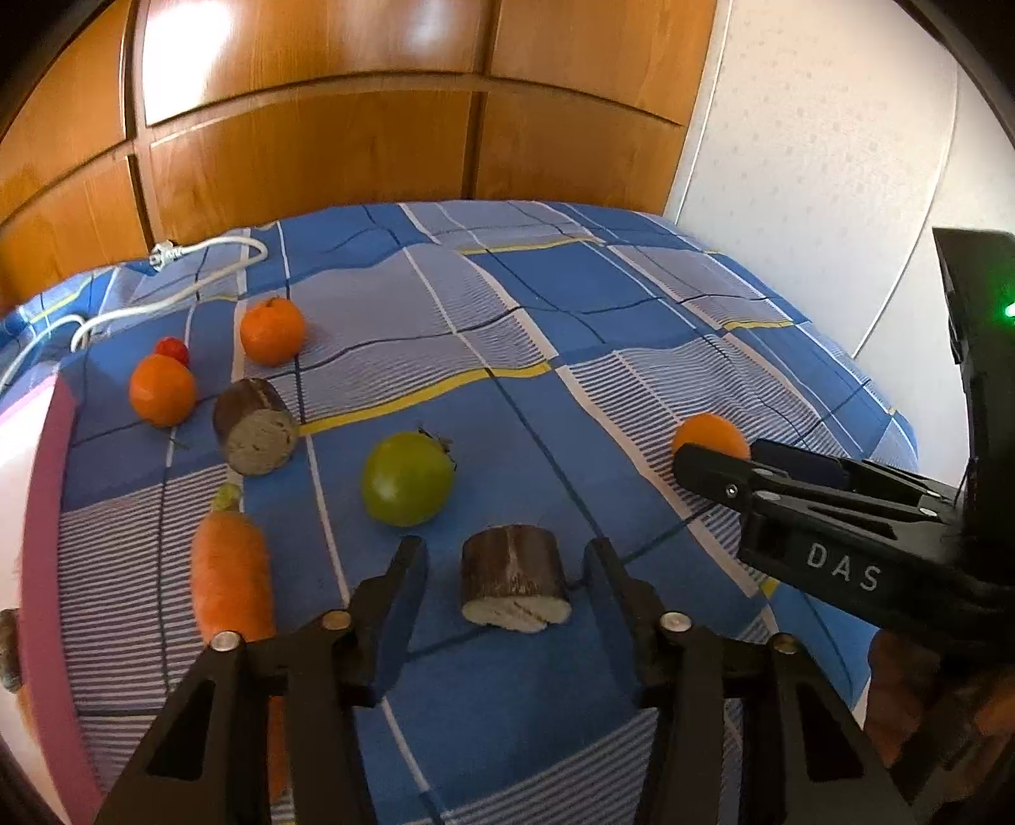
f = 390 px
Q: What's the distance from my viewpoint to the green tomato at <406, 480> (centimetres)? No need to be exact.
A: Somewhere near 12 centimetres.
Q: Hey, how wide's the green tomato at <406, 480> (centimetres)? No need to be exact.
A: Looks like 3 centimetres.
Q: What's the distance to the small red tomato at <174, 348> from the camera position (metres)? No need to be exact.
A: The camera is 0.15 metres from the small red tomato at <174, 348>.
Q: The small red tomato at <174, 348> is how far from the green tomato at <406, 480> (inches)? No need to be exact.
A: I'd say 7 inches.
